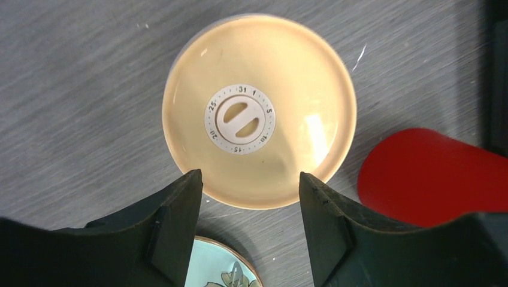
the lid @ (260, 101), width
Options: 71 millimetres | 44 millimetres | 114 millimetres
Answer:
114 millimetres
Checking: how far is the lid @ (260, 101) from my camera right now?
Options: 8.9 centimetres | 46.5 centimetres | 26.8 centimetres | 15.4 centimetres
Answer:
15.4 centimetres
